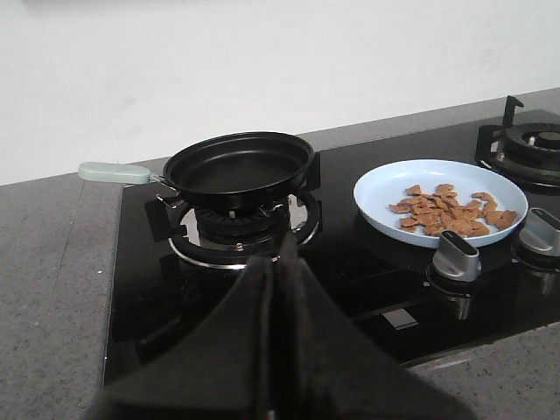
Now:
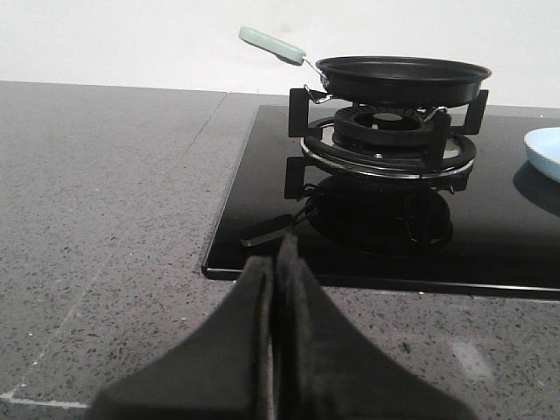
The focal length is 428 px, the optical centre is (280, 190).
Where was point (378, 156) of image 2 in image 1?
[239, 246]
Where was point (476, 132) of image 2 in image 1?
[318, 186]
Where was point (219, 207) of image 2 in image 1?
[101, 358]
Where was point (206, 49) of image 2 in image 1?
[51, 136]
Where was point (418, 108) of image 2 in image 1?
[262, 205]
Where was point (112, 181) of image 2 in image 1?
out of view
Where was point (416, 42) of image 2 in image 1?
[256, 90]
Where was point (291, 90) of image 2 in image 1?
[146, 205]
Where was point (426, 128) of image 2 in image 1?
[273, 210]
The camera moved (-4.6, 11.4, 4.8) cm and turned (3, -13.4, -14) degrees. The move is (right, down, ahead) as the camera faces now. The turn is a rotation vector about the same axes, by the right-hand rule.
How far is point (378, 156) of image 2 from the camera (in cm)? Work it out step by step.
In image 1: (239, 246)
Lens distortion: small
Without the rotation = (239, 246) rotated by (-3, 13.4, 14) degrees = (323, 269)
Disparity in y = 269 - 156 = 113 px
Pixels from centre = 269 - 190 = 79 px
Depth = (focal length * move down - pixels from centre * move ahead) / disparity = (428 * 11.4 - 79 * 4.8) / 113 = (4879.2 - 379.2) / 113 = 4500 / 113 = 39.8 cm
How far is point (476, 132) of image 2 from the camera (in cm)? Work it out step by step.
In image 1: (318, 186)
Lens distortion: small
Without the rotation = (318, 186) rotated by (-3, 13.4, 14) degrees = (419, 231)
Disparity in y = 231 - 132 = 99 px
Pixels from centre = 231 - 190 = 41 px
Depth = (focal length * move down - pixels from centre * move ahead) / disparity = (428 * 11.4 - 41 * 4.8) / 99 = (4879.2 - 196.8) / 99 = 4682.4 / 99 = 47.3 cm
